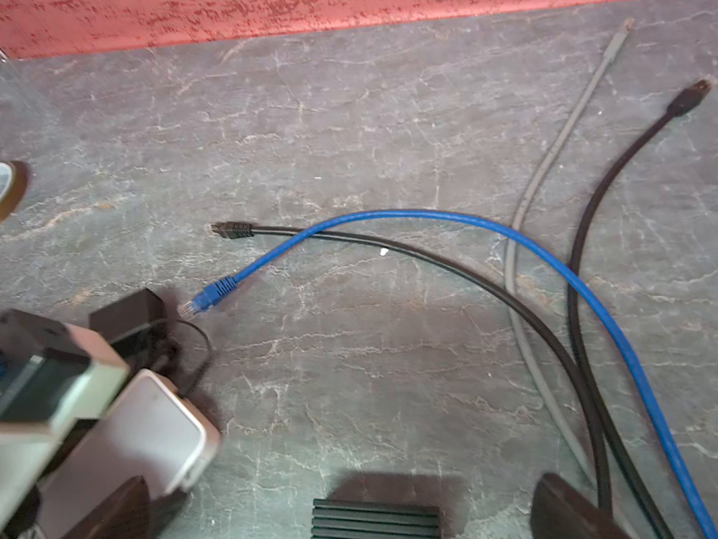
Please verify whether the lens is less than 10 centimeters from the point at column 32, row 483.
No.

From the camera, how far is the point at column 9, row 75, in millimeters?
Approximately 568 millimeters.

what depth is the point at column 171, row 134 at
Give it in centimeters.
Approximately 42.6 centimeters.

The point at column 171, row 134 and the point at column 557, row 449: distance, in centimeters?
Approximately 44.5 centimeters.

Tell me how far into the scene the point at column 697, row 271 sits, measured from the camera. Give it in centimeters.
Approximately 26.1 centimeters.

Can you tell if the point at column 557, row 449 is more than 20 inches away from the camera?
No.

